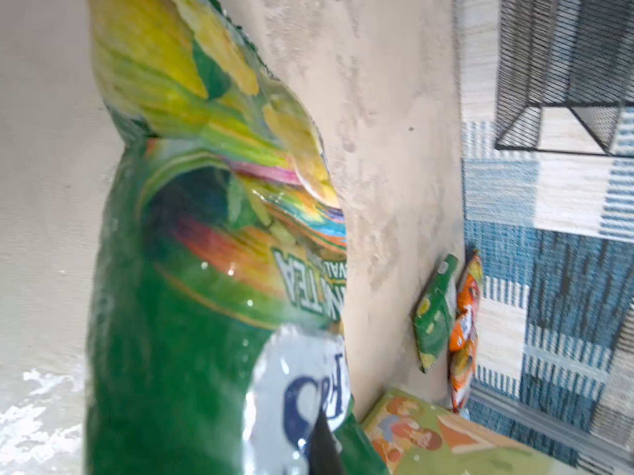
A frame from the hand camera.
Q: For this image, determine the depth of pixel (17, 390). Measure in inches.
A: About 6.0 inches.
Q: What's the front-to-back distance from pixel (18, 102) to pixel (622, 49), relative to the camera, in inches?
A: My estimate is 10.8 inches.
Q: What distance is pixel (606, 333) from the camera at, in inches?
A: That's 27.1 inches.
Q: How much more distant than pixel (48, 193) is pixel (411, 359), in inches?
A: Depth difference is 16.9 inches.
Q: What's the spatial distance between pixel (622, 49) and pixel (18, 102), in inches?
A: It comes to 22.5 inches.
